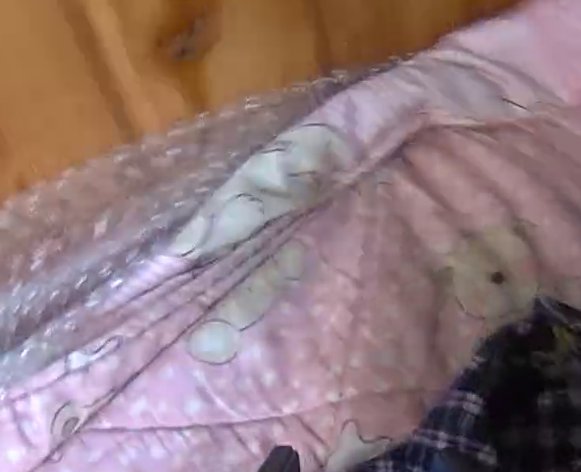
- What's the camera's distance to point column 14, row 361? Report lengths in meters.
= 0.190
- What's the distance from my viewpoint to point column 320, row 387? Report lengths in meters.
= 0.191
- Say the depth of point column 281, row 364. Report lengths in meters.
= 0.196
